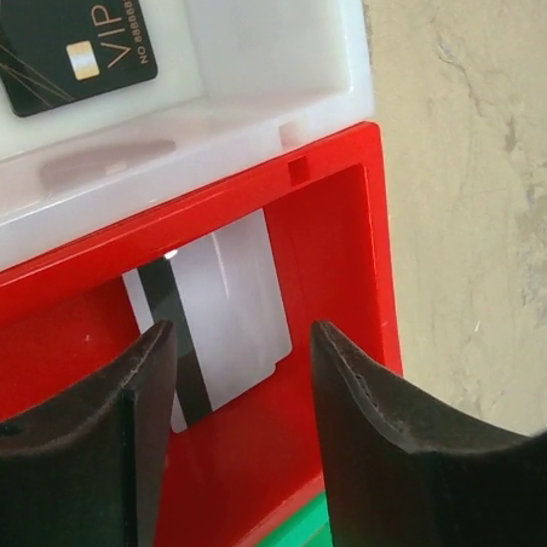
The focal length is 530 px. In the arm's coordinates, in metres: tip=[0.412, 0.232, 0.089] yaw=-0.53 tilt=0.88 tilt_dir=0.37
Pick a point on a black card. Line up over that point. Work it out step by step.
Black card: pixel (62, 24)
Where the gripper would land: (158, 290)
Gap right in the picture ≈ -0.022 m
Gap up in the picture ≈ 0.088 m
Picture right, in the arm's axes = (cos(yaw), sin(yaw)) = (cos(-0.53), sin(-0.53)) = (0.863, -0.506)
Picture up, in the arm's axes = (-sin(yaw), cos(yaw)) = (0.506, 0.863)
Move = gap right × picture right + gap up × picture up = -0.022 × (0.863, -0.506) + 0.088 × (0.506, 0.863) = (0.026, 0.087) m
Target = tip + move = (0.412, 0.232) + (0.026, 0.087) = (0.438, 0.319) m
Distance to move = √(0.026² + 0.087²) = 0.091 m
Lined up before the move (within 0.02 m)? 0.091 ≥ 0.02, so no
